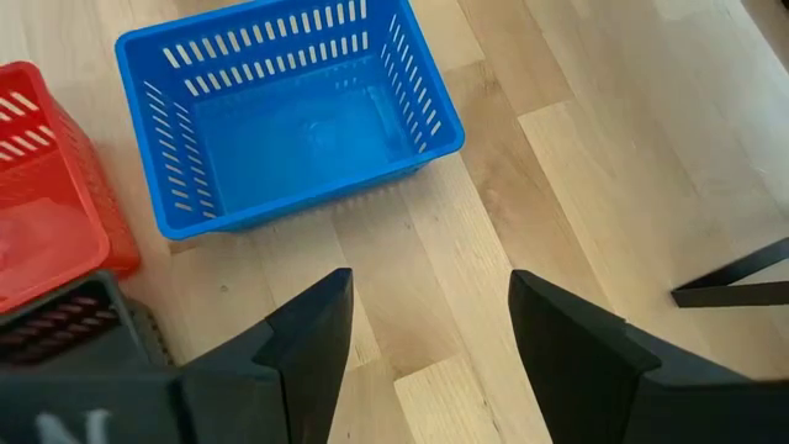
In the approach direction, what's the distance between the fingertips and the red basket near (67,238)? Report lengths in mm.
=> 116 millimeters from the fingertips.
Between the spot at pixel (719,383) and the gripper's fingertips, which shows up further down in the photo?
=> In the photo, the spot at pixel (719,383) appears further down.
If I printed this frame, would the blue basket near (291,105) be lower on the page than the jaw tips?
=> No.
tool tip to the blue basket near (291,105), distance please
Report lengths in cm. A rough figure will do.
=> About 19 centimeters from the blue basket near (291,105).
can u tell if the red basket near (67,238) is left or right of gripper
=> My answer: left.
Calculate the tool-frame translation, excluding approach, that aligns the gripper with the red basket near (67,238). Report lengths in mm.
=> Shift 201 millimeters to the left and 33 millimeters down.
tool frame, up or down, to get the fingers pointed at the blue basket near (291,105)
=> Shift up.
